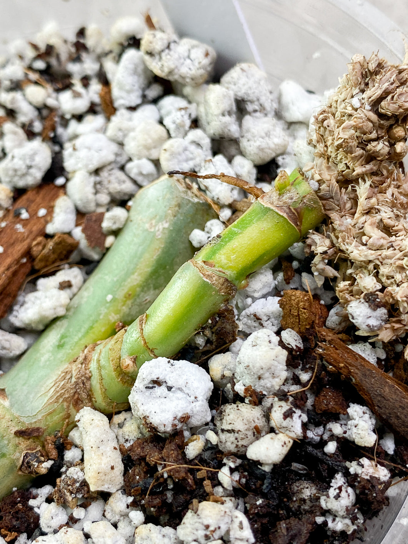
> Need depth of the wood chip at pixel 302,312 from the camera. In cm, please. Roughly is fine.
Looks like 9 cm.
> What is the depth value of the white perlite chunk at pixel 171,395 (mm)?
87 mm.
